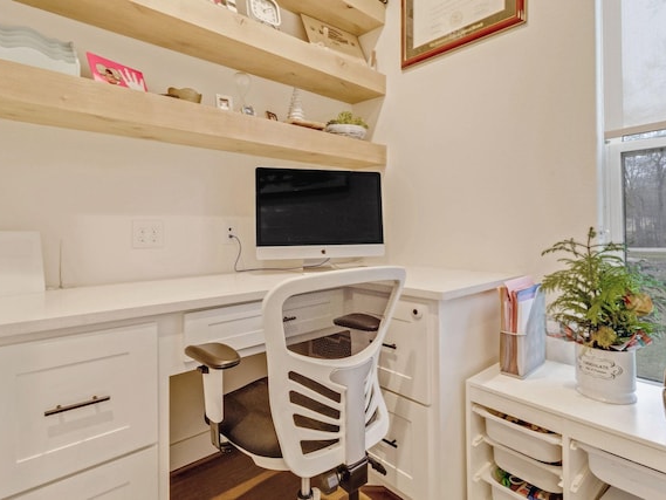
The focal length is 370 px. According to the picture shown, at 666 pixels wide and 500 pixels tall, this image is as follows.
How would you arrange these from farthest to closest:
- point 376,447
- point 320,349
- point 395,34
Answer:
1. point 395,34
2. point 376,447
3. point 320,349

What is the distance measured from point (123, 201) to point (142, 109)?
41 cm

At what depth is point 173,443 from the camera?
1.66 m

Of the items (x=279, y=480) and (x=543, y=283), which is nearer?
(x=543, y=283)

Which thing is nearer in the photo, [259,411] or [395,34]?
[259,411]

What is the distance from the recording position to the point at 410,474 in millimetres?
1372

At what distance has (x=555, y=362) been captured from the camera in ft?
5.03

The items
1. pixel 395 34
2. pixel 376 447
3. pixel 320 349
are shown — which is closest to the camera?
pixel 320 349

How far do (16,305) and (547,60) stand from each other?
2104 mm

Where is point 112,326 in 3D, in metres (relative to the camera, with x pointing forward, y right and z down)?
(1.00, -0.59, 0.20)

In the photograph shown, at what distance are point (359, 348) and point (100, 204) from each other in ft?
3.87

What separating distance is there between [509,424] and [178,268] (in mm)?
1459

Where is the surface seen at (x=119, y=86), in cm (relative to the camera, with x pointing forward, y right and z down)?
(136, -78, -60)

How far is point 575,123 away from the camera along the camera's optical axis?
4.84 ft

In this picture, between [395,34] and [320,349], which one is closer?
[320,349]

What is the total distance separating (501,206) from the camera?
67.1 inches

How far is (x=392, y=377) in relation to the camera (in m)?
1.42

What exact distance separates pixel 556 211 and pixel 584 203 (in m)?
0.11

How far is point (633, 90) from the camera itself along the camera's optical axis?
1.38 m

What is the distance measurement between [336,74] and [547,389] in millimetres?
1723

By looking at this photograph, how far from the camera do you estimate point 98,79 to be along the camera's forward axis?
134 centimetres

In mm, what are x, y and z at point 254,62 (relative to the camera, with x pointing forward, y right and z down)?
(1796, -380, -912)

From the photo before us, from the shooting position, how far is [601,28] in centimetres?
145
